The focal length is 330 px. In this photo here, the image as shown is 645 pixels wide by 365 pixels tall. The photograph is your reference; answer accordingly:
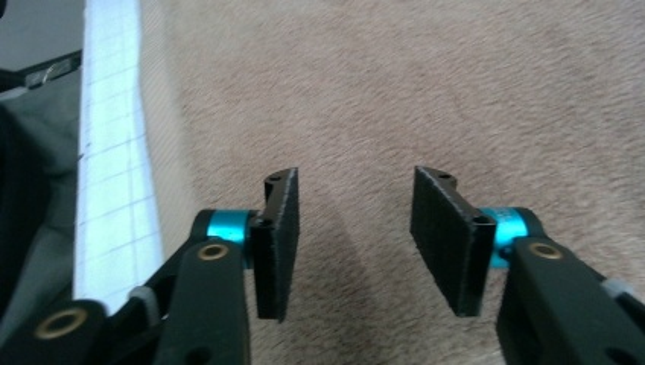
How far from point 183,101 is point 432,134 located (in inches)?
5.11

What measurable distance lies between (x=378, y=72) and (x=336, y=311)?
115 millimetres

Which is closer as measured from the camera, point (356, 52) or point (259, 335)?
point (259, 335)

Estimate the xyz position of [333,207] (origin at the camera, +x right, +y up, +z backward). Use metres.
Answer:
(0.005, -0.010, -0.134)

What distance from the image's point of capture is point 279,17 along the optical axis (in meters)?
0.201

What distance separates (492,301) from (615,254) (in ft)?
0.174

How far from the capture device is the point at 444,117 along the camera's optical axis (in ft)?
0.480

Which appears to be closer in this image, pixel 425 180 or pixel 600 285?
pixel 600 285

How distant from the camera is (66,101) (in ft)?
0.991

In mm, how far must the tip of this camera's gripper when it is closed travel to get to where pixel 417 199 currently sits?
25

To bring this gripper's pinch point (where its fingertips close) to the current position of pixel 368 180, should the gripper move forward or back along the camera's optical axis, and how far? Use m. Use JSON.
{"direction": "forward", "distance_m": 0.025}

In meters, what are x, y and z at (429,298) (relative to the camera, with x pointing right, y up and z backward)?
(0.036, -0.040, -0.112)

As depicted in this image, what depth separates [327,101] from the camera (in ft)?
0.531

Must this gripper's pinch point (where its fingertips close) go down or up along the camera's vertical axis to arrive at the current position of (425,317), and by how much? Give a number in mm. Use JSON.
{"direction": "down", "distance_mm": 38}

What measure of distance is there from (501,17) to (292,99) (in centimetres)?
11.5

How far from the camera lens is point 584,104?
0.138 meters

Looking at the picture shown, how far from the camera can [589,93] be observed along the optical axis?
140 millimetres

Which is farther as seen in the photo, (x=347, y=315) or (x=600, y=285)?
(x=347, y=315)

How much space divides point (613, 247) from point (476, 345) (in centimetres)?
5.8

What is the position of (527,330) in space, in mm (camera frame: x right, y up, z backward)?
(38, -28, -61)

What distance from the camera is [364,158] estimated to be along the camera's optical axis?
143 millimetres

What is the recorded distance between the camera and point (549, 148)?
0.131 m

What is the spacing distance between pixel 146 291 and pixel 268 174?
84 millimetres

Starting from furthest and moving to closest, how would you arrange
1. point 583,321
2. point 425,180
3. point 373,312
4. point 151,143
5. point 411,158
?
point 151,143 → point 411,158 → point 373,312 → point 425,180 → point 583,321

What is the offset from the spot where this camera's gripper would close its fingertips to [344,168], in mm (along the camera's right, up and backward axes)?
(1, 13, -30)

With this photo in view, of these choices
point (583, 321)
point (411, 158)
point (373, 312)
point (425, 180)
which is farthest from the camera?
point (411, 158)

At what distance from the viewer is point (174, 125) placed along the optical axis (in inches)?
6.70
